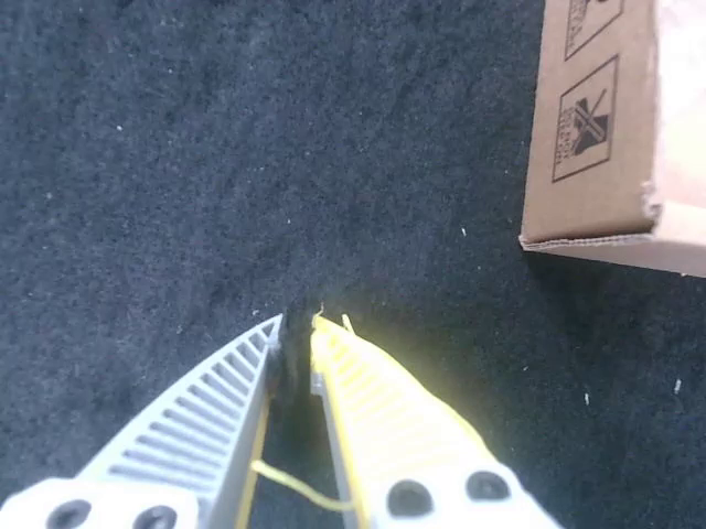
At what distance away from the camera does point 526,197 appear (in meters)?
0.143

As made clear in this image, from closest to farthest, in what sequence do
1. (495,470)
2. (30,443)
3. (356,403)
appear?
(495,470)
(356,403)
(30,443)

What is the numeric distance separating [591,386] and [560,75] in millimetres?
86

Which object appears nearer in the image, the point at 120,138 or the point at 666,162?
the point at 666,162

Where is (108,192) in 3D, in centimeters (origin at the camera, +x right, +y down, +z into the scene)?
(-6.1, -1.8, 13.3)

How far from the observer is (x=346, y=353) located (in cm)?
11.1

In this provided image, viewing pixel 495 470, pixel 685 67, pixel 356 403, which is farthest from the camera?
pixel 685 67

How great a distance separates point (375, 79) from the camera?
0.467ft

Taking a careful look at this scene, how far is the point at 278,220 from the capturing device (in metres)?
0.137

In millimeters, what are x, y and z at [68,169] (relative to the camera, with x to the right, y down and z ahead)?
(-71, -24, 133)

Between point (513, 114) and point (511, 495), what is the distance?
4.29 inches

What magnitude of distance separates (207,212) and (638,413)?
13.4 centimetres

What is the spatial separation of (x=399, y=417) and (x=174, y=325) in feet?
0.230

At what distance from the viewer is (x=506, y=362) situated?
5.58 inches

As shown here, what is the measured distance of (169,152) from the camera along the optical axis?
13.5 cm

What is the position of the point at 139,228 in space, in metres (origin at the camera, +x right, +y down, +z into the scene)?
(-0.053, -0.008, 0.133)

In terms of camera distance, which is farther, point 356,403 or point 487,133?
point 487,133

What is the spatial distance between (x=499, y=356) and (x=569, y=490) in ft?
0.140

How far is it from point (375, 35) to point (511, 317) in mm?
89

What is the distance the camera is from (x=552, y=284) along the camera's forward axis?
0.144 metres

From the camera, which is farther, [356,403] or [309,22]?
[309,22]

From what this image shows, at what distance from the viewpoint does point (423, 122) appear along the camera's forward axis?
143 mm

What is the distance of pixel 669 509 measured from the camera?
0.144 meters
